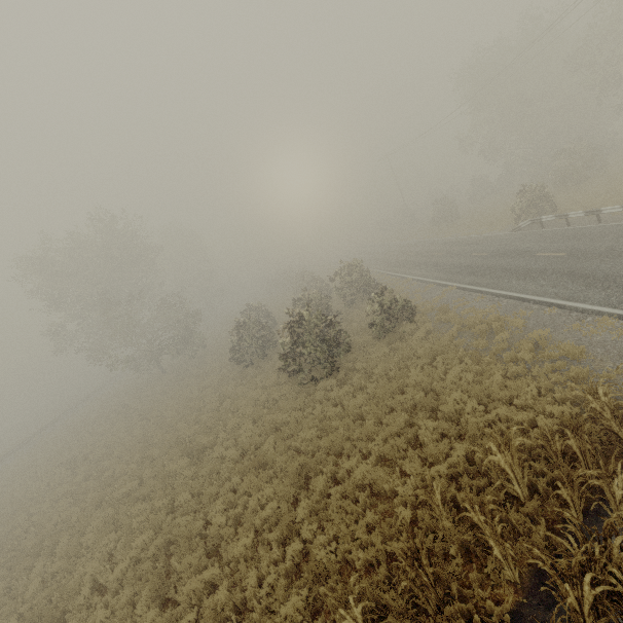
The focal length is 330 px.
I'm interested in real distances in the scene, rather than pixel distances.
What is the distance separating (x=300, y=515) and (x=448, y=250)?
2433 cm

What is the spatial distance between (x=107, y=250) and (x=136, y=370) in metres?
14.4

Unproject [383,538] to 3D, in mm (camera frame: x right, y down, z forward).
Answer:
(1598, 4992, 7252)

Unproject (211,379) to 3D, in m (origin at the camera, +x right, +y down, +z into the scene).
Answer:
(-7.59, 5.19, 25.07)

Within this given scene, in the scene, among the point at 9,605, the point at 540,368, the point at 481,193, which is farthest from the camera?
the point at 481,193

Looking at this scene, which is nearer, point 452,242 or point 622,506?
point 622,506

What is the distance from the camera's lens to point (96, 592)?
1007cm

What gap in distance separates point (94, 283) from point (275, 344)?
61.1ft

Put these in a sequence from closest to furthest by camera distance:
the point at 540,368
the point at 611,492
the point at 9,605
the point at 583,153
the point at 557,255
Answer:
the point at 611,492, the point at 540,368, the point at 9,605, the point at 557,255, the point at 583,153

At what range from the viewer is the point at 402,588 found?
604cm

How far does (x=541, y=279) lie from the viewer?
47.6 feet

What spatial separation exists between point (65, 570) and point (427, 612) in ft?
42.0

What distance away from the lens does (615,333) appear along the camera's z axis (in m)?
9.52

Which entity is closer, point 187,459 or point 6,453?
point 187,459

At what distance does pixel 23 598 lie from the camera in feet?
38.6

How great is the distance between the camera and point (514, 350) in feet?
36.7

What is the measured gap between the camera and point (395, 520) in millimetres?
7548

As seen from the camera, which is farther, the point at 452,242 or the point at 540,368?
the point at 452,242

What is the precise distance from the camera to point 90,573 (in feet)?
35.0
